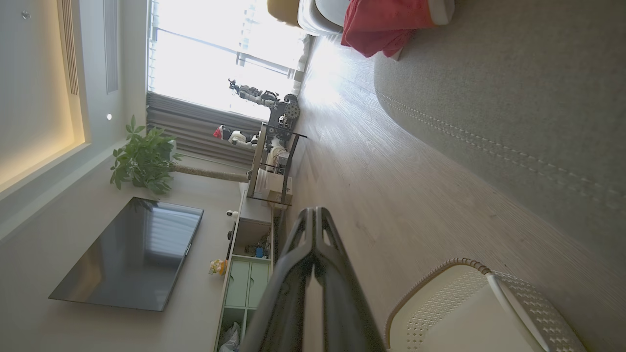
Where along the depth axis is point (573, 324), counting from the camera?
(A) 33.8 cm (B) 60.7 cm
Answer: (A)
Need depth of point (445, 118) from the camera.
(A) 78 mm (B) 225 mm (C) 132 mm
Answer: (B)
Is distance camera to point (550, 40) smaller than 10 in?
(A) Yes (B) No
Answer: (A)
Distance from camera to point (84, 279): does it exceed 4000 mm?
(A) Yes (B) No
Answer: (B)
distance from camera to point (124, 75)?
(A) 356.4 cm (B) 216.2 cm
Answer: (A)
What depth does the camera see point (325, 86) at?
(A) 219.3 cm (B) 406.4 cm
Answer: (A)
